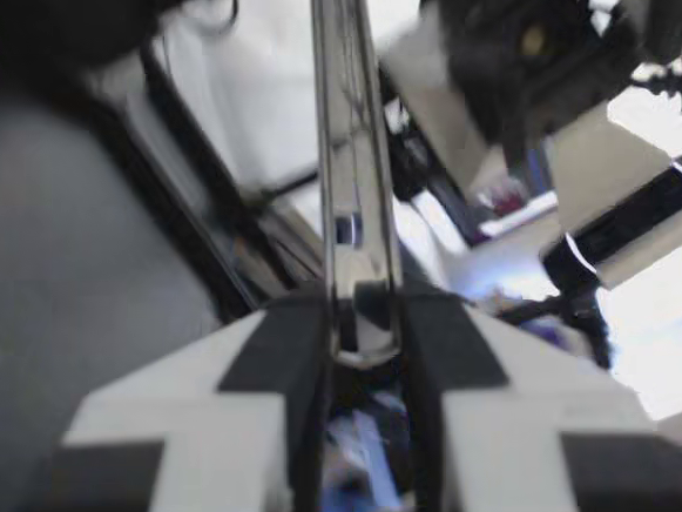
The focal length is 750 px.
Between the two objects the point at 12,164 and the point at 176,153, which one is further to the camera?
the point at 176,153

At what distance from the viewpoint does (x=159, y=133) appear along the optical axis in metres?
0.83

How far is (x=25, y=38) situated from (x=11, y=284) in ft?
0.82

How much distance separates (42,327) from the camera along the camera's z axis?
1.749ft

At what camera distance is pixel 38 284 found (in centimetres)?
54.6

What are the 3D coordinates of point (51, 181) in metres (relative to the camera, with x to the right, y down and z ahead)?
(-0.231, -0.060, 0.609)

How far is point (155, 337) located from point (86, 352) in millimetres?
103

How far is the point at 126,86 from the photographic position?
2.416ft

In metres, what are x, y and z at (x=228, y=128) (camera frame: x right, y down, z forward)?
(-0.156, -0.178, 1.052)

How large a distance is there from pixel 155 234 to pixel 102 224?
0.09m

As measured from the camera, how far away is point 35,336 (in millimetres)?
522

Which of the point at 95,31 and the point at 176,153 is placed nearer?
the point at 95,31

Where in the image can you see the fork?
(355, 204)

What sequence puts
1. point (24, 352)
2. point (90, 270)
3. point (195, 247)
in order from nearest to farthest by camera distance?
point (24, 352) → point (90, 270) → point (195, 247)

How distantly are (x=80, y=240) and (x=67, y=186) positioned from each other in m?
0.05

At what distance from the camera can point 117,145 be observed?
73.5 cm

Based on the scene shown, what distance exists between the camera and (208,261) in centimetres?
81.0

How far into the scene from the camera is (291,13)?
105.3 cm
